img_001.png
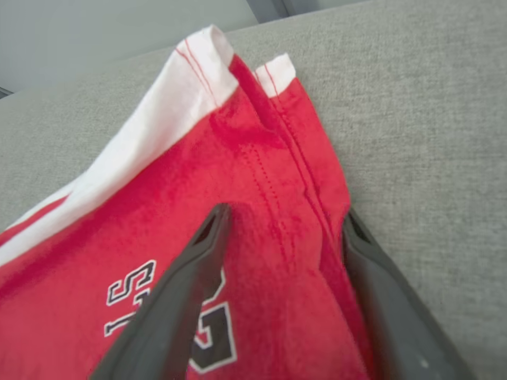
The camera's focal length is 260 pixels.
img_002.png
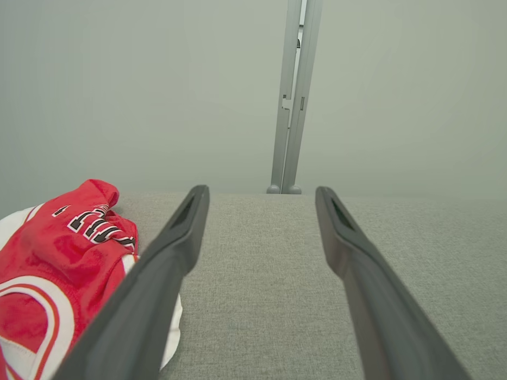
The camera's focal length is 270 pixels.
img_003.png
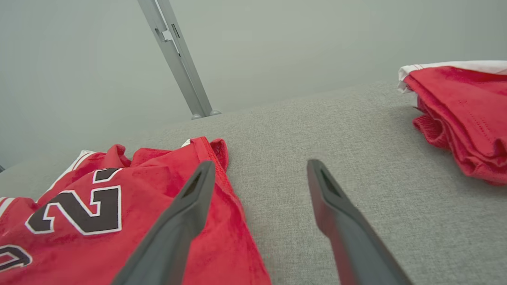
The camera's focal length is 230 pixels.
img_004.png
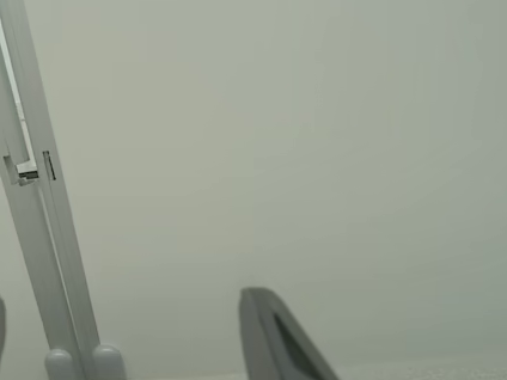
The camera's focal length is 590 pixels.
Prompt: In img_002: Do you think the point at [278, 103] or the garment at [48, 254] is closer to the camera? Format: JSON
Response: {"result": "garment at [48, 254]"}

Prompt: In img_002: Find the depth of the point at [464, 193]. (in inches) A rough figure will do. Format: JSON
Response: {"result_in": 34}

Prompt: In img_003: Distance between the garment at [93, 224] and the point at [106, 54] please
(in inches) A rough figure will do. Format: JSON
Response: {"result_in": 25}

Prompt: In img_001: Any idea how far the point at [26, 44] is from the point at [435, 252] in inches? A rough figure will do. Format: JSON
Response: {"result_in": 38}

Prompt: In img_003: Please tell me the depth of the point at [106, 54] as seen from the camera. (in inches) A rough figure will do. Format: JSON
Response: {"result_in": 26}

